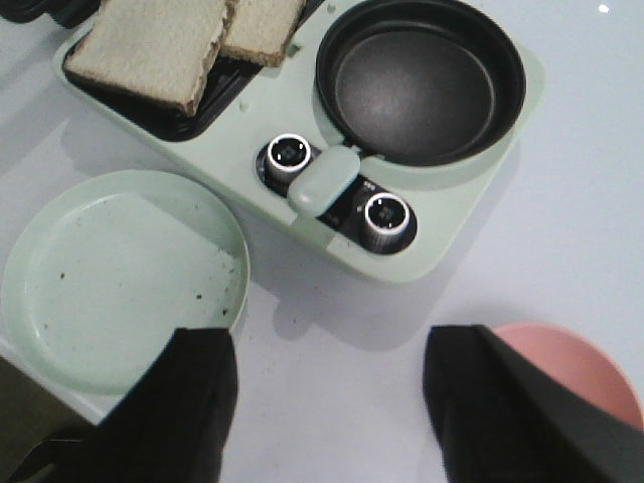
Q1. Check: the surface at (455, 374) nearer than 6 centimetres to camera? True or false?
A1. false

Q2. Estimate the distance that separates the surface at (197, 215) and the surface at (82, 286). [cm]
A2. 10.5 centimetres

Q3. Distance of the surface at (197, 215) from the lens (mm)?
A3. 419 millimetres

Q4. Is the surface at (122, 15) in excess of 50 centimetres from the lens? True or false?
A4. false

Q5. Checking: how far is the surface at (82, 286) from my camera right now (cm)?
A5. 39.5 centimetres

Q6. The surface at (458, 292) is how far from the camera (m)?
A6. 0.412 metres

